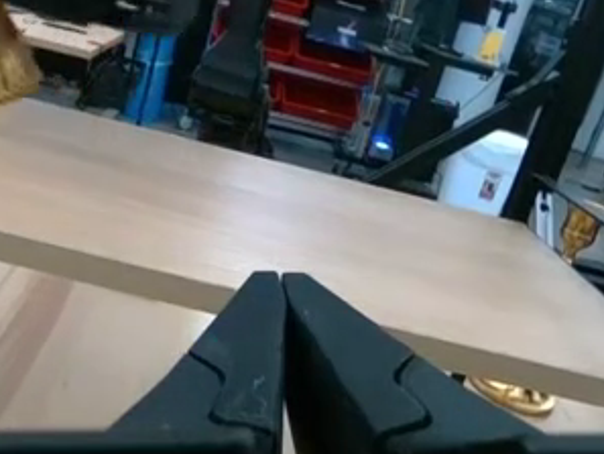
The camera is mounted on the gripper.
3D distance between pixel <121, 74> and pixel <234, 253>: 2.51m
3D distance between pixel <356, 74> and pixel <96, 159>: 4.14m
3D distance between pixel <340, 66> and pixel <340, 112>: 0.32m
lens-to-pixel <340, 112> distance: 4.44m
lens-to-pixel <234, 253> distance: 0.26m
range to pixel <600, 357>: 0.27m
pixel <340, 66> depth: 4.30m
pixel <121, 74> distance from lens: 2.59m
